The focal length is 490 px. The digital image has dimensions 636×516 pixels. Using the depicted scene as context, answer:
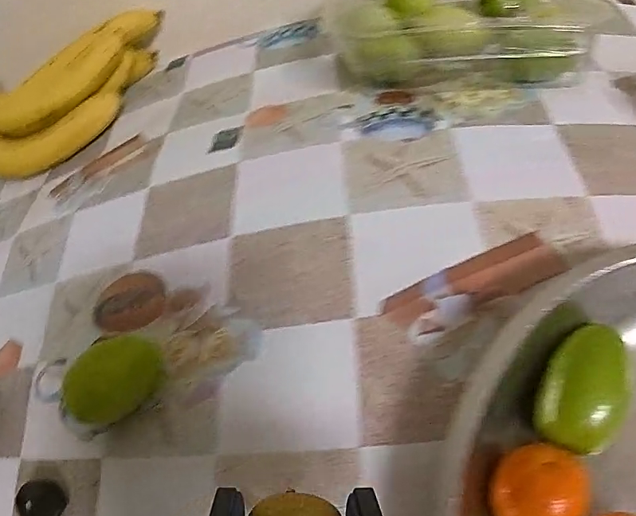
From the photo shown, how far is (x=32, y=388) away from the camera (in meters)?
0.252

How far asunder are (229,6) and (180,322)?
0.314 meters

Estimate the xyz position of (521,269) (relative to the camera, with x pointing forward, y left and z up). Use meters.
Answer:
(0.217, -0.095, -0.002)

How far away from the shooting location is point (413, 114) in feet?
0.976

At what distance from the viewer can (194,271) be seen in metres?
0.266

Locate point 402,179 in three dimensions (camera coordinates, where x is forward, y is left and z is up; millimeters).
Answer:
(265, -46, 44)

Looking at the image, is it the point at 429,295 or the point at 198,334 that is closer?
the point at 429,295

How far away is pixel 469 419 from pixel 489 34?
0.235 meters

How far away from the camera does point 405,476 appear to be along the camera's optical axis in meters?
0.176

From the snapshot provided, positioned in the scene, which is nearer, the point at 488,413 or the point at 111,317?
the point at 488,413

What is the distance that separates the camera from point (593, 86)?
285 millimetres

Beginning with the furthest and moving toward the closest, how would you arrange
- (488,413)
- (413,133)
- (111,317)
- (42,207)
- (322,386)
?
1. (42,207)
2. (413,133)
3. (111,317)
4. (322,386)
5. (488,413)

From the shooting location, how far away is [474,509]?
0.144 m

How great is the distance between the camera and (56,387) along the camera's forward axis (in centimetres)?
24.7

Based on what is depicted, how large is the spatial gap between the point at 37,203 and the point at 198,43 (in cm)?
21.0

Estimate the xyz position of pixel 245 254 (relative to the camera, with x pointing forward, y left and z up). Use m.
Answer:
(0.262, 0.038, 0.002)

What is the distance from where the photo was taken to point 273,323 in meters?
0.233

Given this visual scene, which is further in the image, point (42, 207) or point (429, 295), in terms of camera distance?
point (42, 207)

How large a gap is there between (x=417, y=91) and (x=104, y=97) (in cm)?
25.5

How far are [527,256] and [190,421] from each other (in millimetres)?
179

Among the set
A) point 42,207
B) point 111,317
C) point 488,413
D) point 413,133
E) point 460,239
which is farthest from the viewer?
point 42,207

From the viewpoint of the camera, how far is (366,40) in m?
0.297

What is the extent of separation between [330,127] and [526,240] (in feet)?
0.468
